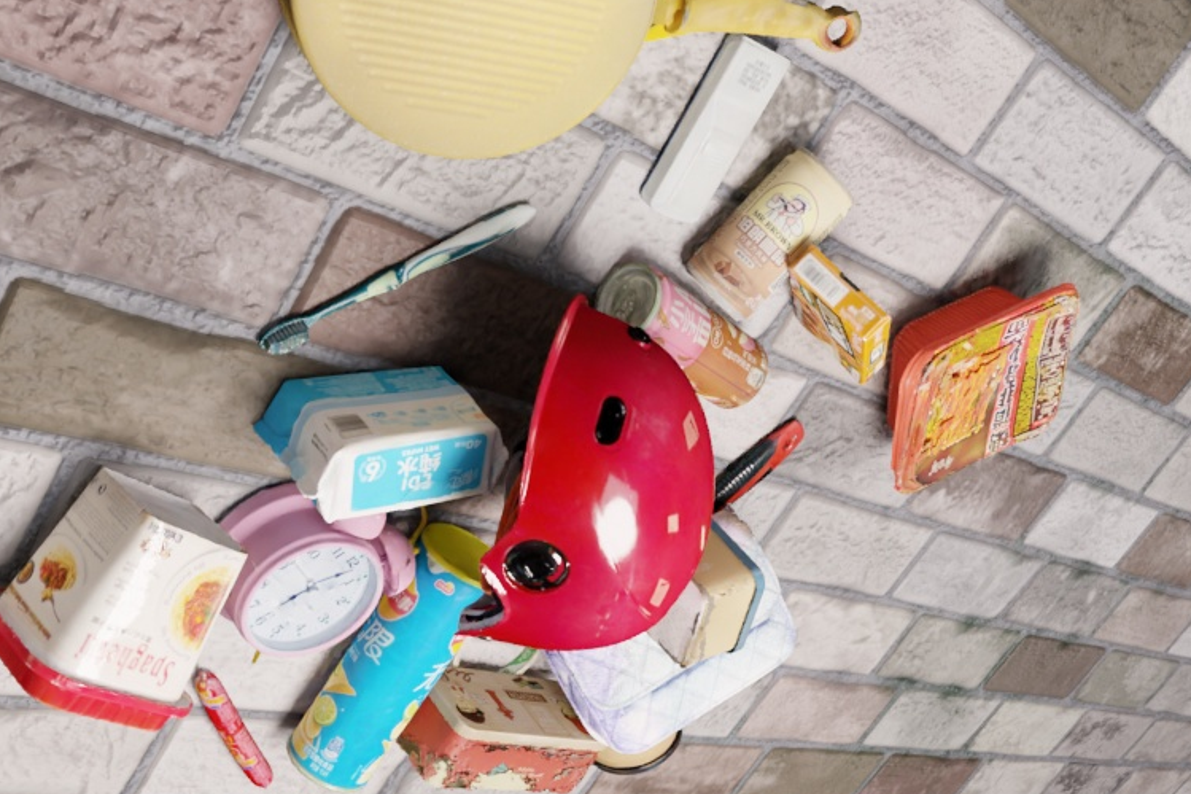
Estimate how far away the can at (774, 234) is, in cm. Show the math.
Opposite edges: (835, 177), (716, 305)
Physical size ≈ 12.1 cm
Size in the image = √((835 − 716)² + (305 − 177)²) = 175 px
Focal length ≈ 1460 px
Distance from the camera = focal length × physical size / size in the image = 1460 × 12.1 / 175 = 100.9 cm
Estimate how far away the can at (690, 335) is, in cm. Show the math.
Opposite edges: (603, 276), (757, 393)
Physical size ≈ 13.7 cm
Size in the image = √((757 − 603)² + (393 − 276)²) = 193 px
Distance from the camera = focal length × physical size / size in the image = 1460 × 13.7 / 193 = 103.6 cm
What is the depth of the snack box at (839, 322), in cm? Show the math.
Opposite edges: (790, 262), (884, 360)
Physical size ≈ 9.8 cm
Size in the image = √((884 − 790)² + (360 − 262)²) = 136 px
Distance from the camera = focal length × physical size / size in the image = 1460 × 9.8 / 136 = 105.2 cm
